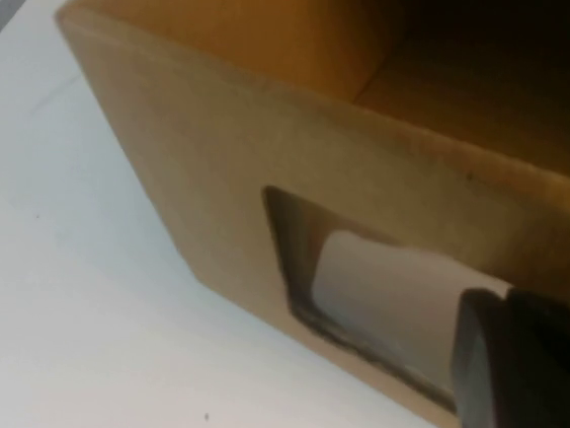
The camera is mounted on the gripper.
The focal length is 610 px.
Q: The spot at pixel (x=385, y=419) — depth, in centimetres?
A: 36.1 cm
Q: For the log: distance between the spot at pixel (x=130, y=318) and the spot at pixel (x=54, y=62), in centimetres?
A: 30.1 cm
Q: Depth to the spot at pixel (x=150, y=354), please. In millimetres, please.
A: 405 mm
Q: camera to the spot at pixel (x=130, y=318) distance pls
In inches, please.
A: 16.6 in
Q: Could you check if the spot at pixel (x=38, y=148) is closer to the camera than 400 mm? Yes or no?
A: No
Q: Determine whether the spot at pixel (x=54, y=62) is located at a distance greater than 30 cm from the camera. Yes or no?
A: Yes
